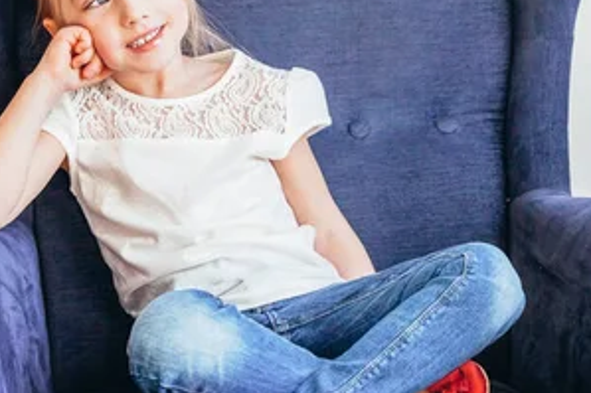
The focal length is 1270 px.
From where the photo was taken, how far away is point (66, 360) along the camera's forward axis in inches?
66.1

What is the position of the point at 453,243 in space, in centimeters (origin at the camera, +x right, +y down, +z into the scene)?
(22, 6, 174)

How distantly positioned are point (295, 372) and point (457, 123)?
50 cm

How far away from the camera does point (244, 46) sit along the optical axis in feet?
5.67

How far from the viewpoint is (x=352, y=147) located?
1.74 meters

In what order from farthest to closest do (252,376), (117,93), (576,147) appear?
(576,147) > (117,93) > (252,376)

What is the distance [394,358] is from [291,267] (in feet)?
0.82

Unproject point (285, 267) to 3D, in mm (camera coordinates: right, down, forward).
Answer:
(-12, 89, 1603)

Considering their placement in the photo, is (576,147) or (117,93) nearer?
(117,93)

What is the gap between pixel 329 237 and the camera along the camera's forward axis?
5.52 ft

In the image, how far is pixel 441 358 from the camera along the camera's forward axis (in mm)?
1427

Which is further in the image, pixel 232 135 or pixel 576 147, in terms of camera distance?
pixel 576 147

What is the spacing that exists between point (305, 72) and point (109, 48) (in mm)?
268

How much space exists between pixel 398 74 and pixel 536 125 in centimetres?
20

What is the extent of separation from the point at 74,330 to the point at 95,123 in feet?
0.91

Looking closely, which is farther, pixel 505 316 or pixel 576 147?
pixel 576 147

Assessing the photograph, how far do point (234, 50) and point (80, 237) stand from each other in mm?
320

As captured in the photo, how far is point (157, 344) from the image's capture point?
4.57 ft

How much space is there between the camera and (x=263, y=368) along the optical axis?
4.57 ft

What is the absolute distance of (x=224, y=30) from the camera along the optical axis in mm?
1730

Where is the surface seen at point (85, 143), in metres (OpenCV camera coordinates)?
(-0.26, -0.07, 1.61)

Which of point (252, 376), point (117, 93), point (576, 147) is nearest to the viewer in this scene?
point (252, 376)

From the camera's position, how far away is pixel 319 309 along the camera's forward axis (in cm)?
154
